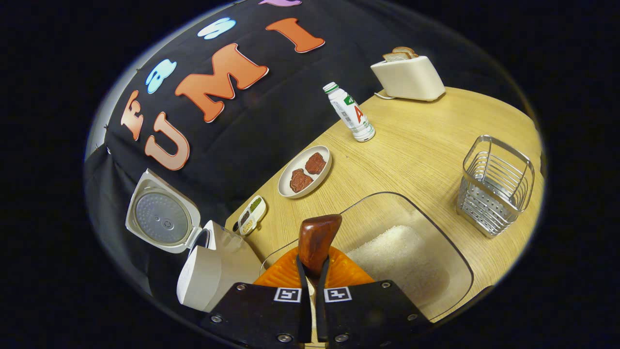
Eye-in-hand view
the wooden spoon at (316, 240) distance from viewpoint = 8.9 cm
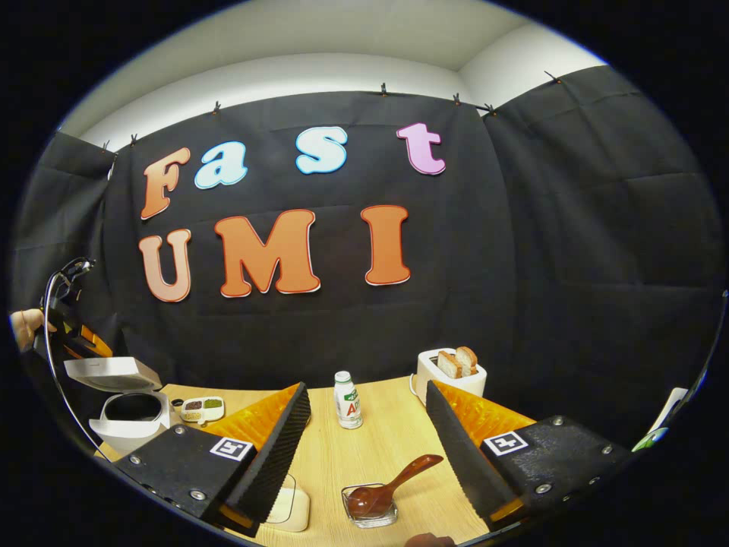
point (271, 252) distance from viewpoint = 77.5 cm
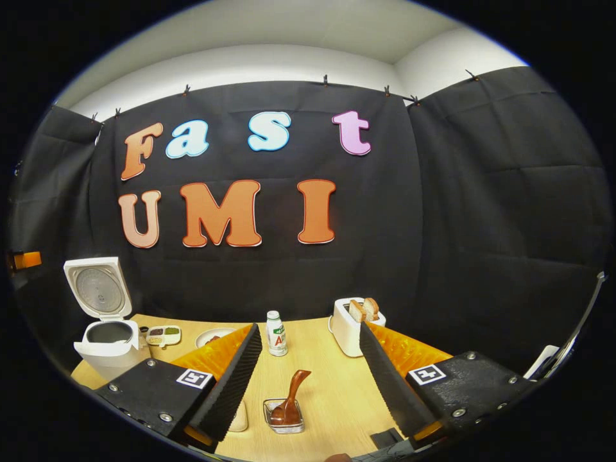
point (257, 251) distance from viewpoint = 85.4 cm
